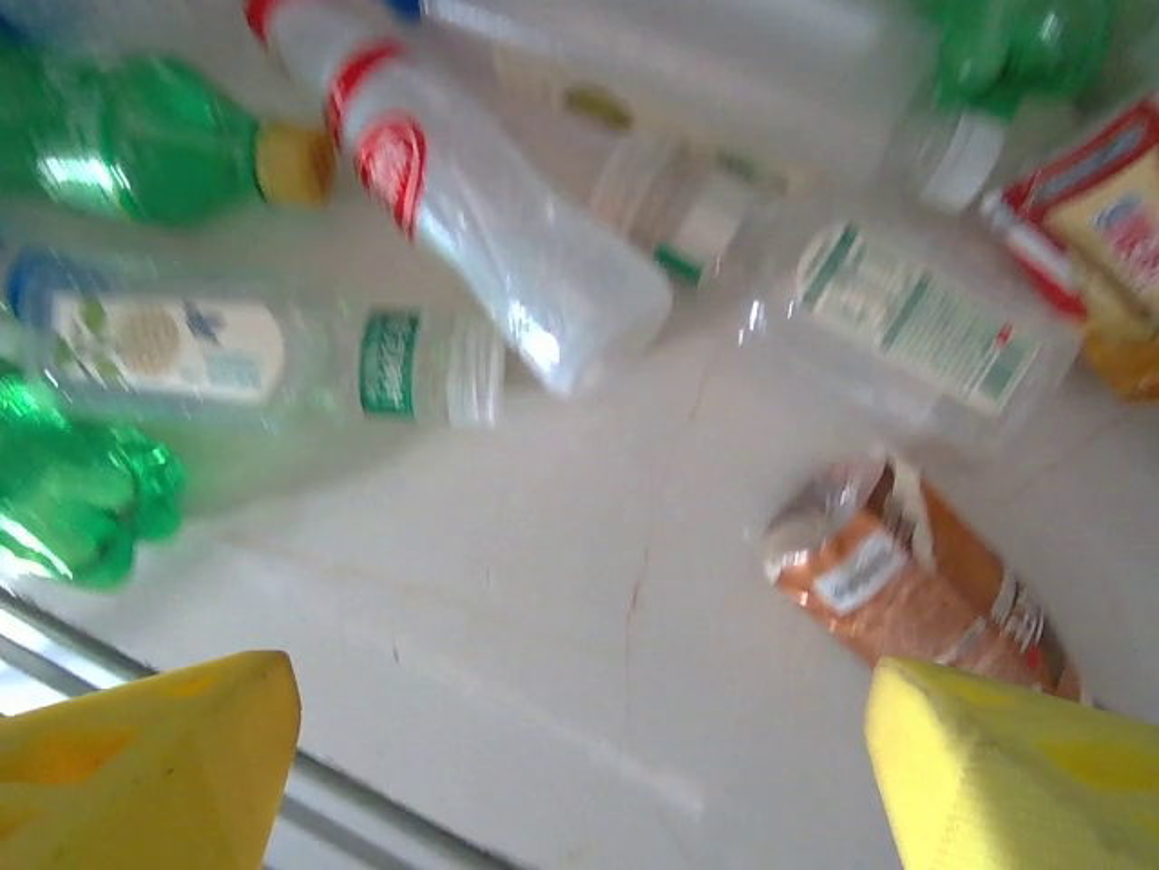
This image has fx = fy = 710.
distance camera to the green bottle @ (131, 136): 243 mm
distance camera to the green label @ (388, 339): 249 mm
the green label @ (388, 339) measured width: 18 mm
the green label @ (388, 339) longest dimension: 36 mm
